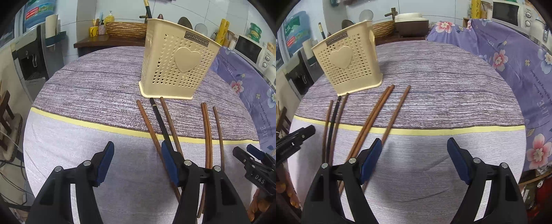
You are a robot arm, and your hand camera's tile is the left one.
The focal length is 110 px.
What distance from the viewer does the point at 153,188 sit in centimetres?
11.2

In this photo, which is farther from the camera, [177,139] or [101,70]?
[101,70]

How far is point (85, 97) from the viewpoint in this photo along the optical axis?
0.196 meters

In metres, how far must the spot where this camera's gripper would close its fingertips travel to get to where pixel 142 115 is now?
0.063

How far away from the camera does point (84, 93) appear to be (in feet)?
0.666

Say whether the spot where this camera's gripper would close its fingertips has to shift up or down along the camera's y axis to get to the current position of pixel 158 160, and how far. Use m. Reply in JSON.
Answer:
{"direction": "down", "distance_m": 0.028}

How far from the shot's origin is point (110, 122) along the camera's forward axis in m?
0.168

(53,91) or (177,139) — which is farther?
(53,91)

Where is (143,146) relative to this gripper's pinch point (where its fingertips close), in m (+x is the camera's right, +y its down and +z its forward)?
(0.008, 0.010, 0.019)

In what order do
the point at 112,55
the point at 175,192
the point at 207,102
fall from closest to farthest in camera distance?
the point at 175,192 → the point at 207,102 → the point at 112,55

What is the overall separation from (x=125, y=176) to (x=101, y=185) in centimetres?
3.3

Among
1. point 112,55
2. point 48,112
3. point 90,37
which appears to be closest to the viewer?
point 48,112

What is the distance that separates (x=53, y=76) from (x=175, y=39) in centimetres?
33.8

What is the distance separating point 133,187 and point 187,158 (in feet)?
0.299

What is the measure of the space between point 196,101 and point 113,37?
759mm

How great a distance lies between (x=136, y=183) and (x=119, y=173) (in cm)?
2.5

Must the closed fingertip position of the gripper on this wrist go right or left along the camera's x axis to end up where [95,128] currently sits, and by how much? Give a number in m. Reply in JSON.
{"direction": "left", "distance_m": 0.068}

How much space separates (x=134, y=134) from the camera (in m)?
0.160

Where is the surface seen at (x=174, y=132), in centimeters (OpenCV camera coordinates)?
(6.0, 2.8, 16.7)

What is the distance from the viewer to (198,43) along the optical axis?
0.123 m

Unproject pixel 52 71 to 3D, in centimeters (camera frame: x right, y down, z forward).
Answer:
(-66.8, -34.7, 56.8)

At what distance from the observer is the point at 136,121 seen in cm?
17.6

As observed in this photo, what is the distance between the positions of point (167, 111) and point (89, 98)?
0.505 ft

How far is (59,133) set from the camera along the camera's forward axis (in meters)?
0.139

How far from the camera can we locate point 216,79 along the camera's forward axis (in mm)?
375

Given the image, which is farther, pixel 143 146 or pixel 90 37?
pixel 90 37

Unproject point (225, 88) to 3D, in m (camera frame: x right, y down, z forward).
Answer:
(0.393, -0.122, 0.343)
